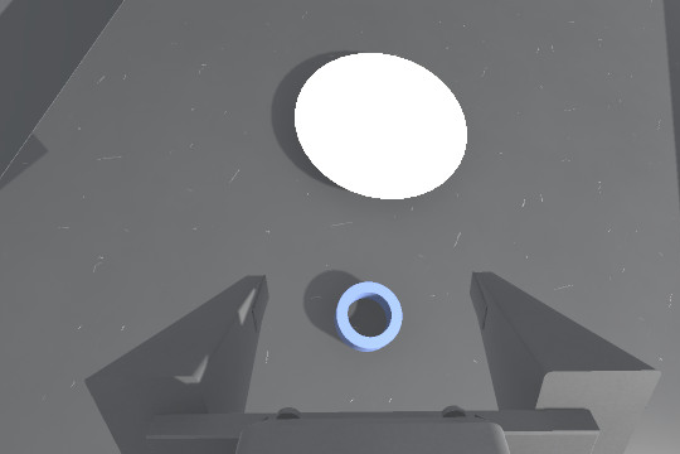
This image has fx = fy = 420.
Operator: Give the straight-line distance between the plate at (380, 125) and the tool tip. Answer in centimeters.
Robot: 26.3 centimetres
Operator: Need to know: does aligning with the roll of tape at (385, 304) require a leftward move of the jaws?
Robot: No
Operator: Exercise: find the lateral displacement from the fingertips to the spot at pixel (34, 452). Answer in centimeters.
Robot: 20.3 centimetres left
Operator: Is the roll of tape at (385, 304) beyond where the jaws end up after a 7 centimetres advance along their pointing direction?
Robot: Yes
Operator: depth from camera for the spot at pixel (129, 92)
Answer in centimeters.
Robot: 36.5 centimetres
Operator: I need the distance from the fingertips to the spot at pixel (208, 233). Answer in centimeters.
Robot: 21.7 centimetres
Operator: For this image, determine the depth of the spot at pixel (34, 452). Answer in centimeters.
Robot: 25.9 centimetres
